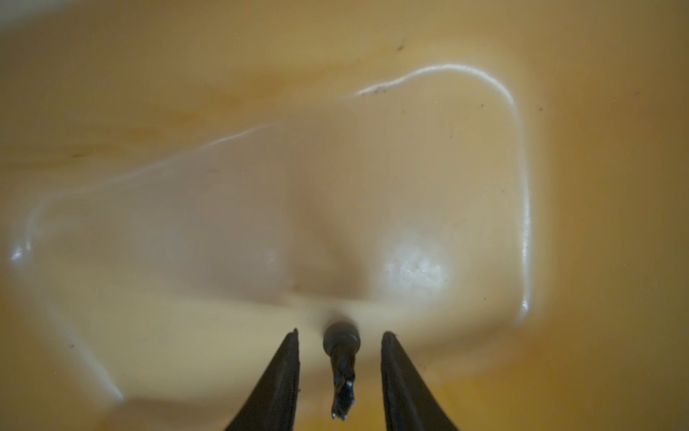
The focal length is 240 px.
Depth estimate for the surface at 418,324, please. around 120 mm
Let me check the distance from the surface at 495,75 to the surface at 430,148. around 33 mm
What depth would a depth sensor at the camera report for the surface at 495,75? around 90 mm
Report the point-to-point distance between the surface at 275,58 and the surface at 514,188. around 107 mm
Say the depth of the surface at 333,78. around 88 mm
What's the z-distance of the surface at 514,188 from the camera? around 103 mm
Could you tell me how far apart the surface at 289,112 and the surface at 418,324 really are? around 108 mm
What's the depth to the surface at 430,148? around 96 mm
